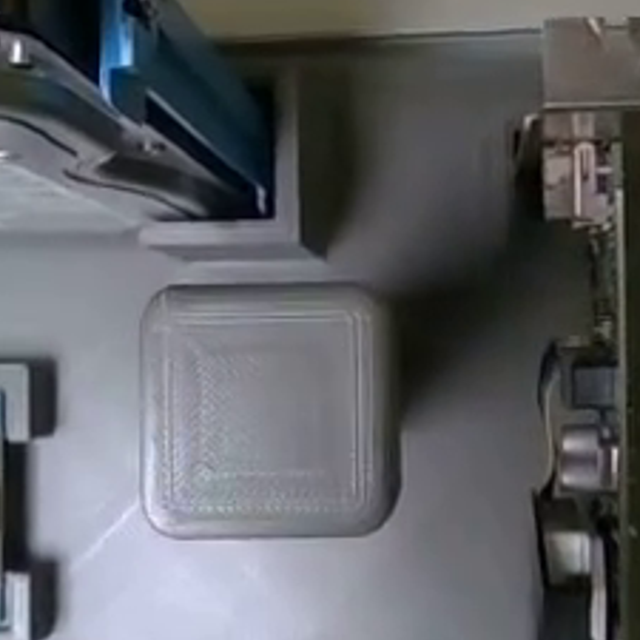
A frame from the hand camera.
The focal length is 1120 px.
Question: Turn this picture through a full turn: is the silver bracket then on the left or right of it?
Answer: right

Question: Of the gpu and the plain grey square block at (265, 411), is the plain grey square block at (265, 411) the one that isn't nearer the camera?
Answer: no

Question: If a portrait-mode effect kept the foreground crisp and blurred the background, which of the gpu or the plain grey square block at (265, 411) would end up blurrier?
Answer: the gpu

Question: If the wrist camera were aimed at the silver bracket, which way should it pan to aim at the plain grey square block at (265, 411), left or right?
Answer: left

Question: After turning the image a quarter turn clockwise, would the gpu sit above or below the plain grey square block at (265, 411)?
Answer: below

